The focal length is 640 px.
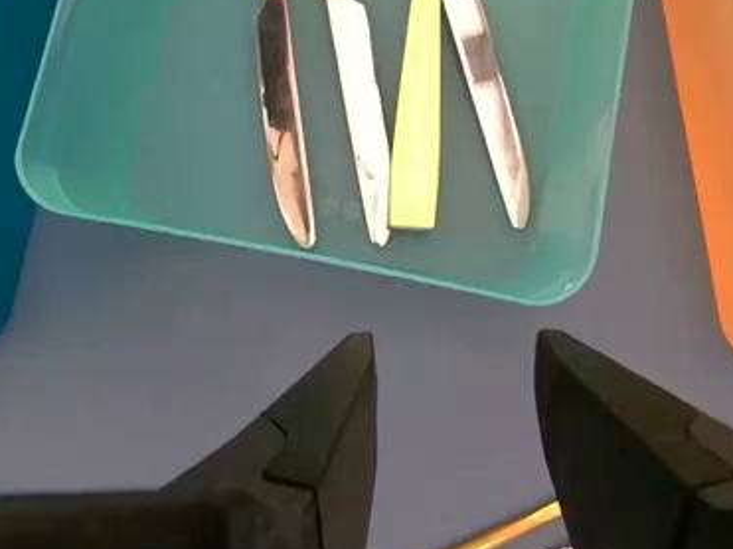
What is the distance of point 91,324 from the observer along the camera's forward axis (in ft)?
0.865

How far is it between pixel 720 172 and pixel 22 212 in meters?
0.270

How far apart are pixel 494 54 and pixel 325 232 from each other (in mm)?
104

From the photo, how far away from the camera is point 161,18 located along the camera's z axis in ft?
0.899

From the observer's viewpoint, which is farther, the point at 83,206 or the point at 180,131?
the point at 180,131

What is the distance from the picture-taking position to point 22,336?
0.865 ft

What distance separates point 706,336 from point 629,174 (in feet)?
0.242

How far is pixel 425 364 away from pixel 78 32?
0.572 feet

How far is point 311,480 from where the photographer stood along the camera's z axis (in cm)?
6.1

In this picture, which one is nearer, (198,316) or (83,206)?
(83,206)

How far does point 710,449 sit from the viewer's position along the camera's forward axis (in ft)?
0.214

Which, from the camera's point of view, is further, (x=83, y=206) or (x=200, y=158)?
(x=200, y=158)

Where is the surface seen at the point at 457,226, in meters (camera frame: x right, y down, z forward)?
(0.037, -0.020, 0.262)

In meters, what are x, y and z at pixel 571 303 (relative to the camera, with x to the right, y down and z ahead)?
(0.084, 0.012, 0.259)

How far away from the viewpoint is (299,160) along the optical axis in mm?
263

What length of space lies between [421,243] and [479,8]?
101 mm

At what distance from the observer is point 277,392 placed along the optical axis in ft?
0.851

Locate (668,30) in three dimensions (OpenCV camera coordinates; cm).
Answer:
(13.0, -10.5, 26.9)

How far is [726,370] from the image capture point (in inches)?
10.06

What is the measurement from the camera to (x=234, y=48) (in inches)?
10.73

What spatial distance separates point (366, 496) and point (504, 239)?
186 mm
